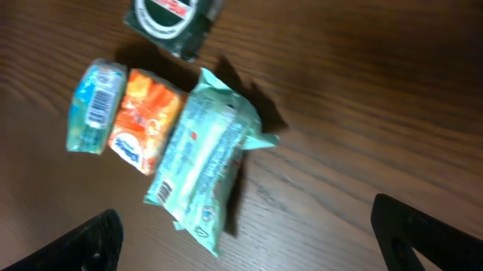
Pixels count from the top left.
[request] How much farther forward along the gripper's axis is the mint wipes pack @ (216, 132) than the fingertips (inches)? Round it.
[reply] 3in more.
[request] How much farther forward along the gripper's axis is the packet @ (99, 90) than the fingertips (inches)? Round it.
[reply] 5in more.
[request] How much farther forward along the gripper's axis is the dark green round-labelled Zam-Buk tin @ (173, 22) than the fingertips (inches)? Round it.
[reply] 5in more.
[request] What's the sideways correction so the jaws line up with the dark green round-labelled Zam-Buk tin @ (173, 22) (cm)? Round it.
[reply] For the dark green round-labelled Zam-Buk tin @ (173, 22): 5cm to the left.
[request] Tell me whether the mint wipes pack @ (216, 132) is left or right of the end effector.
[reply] It's left for the mint wipes pack @ (216, 132).
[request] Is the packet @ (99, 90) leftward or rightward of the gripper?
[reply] Going by the photo, left.
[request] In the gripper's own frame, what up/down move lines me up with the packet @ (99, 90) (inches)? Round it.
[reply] In the gripper's frame, the vertical correction needed to align with the packet @ (99, 90) is 1in up.
